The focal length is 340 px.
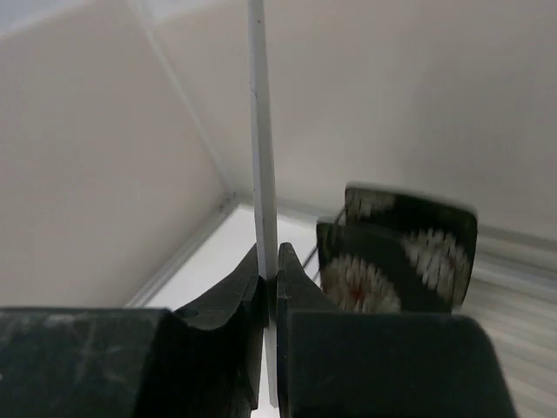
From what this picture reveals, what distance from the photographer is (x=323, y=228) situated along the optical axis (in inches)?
19.29

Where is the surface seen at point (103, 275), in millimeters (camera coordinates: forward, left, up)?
(774, 418, -158)

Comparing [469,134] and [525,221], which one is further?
[525,221]

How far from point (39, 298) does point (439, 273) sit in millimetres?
740

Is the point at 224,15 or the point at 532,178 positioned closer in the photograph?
the point at 532,178

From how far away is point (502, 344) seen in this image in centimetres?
48.6

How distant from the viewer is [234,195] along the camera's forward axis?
1.018m

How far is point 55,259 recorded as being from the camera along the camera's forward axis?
2.261 feet

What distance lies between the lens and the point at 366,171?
0.655 metres

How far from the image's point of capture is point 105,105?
2.323 feet

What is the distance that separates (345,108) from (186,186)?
1.658 ft

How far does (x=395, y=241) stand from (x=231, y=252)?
47.6cm

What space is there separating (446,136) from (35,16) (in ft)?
2.377

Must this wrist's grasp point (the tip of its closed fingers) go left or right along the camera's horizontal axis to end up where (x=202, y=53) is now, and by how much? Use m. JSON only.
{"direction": "left", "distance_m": 0.166}

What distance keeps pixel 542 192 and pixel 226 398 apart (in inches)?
22.10

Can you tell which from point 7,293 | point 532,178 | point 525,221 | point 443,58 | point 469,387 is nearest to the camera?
point 469,387

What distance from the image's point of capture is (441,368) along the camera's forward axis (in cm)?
3.0

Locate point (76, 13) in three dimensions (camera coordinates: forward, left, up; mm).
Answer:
(636, 396, 363)

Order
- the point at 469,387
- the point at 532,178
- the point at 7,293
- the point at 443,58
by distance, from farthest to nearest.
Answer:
the point at 7,293
the point at 532,178
the point at 443,58
the point at 469,387

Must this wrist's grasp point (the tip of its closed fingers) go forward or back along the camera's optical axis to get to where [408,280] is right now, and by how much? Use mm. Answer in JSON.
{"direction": "forward", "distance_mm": 310}

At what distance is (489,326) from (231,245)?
557 millimetres

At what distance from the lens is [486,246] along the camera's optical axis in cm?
58.7

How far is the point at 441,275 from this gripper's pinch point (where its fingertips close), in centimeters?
33.6

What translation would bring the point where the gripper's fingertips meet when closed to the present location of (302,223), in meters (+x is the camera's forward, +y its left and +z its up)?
(0.677, -0.045, -0.022)

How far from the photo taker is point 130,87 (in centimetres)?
74.0

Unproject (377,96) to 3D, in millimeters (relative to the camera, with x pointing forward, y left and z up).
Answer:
(528, -141, 171)
